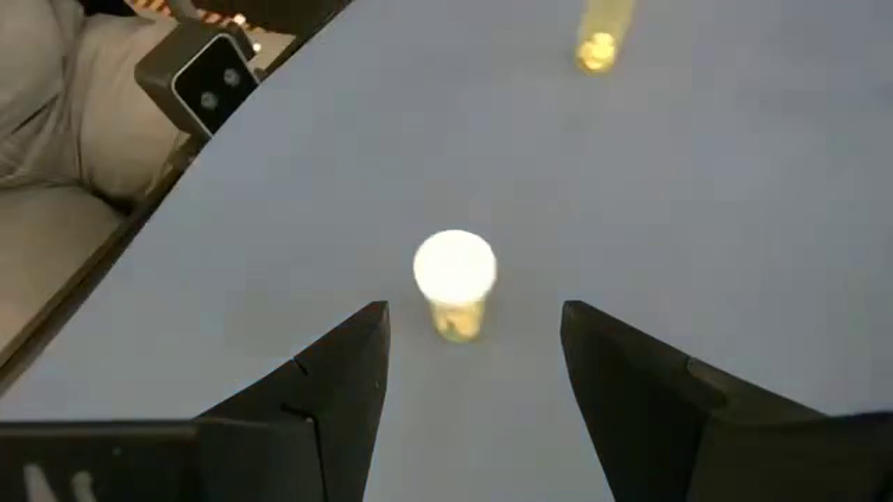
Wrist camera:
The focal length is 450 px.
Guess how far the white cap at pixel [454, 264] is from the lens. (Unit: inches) Roughly 6.0 inches.
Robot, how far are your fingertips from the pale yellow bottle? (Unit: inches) 8.0 inches in a straight line.
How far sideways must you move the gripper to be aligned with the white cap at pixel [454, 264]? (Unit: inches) Best guess: 0.3 inches left.
